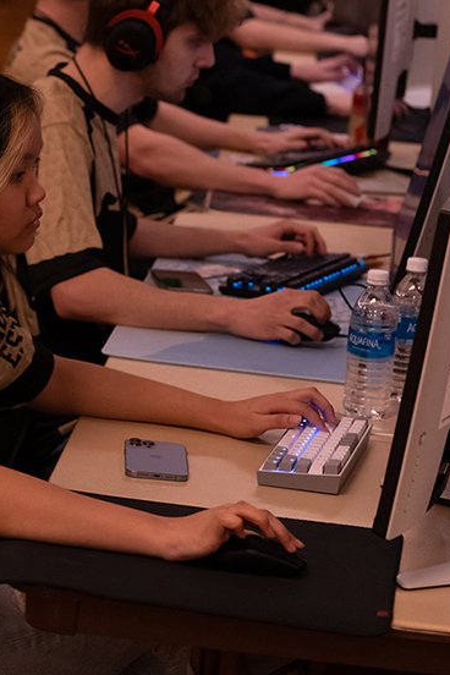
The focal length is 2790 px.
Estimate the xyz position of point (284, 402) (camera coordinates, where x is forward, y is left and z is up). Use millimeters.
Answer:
(3467, -74, -81)

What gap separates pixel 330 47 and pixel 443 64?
3.50 meters

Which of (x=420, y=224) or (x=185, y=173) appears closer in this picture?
(x=420, y=224)

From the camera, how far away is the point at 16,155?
3043mm

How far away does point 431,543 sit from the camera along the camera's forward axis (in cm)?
300

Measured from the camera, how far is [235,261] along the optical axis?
496cm

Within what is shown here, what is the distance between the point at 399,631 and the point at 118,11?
2.01m

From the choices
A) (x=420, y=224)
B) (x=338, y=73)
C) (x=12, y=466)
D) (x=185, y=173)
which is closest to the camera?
(x=420, y=224)

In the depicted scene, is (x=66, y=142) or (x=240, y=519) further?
(x=66, y=142)

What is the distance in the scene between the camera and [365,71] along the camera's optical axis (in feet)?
23.9

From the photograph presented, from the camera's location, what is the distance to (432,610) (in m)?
2.67

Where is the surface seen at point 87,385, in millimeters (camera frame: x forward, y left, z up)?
(3571, 176, -62)

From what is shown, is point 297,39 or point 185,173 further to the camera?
point 297,39

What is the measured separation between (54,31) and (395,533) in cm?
299

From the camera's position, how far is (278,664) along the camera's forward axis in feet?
12.4

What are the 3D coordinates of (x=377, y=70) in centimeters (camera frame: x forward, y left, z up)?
(564, -31, 54)

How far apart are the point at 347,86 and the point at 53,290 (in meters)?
4.00

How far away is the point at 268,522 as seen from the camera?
2.75m

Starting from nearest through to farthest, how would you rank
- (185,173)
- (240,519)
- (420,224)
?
(240,519) → (420,224) → (185,173)

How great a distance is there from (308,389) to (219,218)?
1991 millimetres

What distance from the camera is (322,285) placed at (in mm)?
4590

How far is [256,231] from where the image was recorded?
4.95 meters

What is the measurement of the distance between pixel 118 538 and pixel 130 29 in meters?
1.71
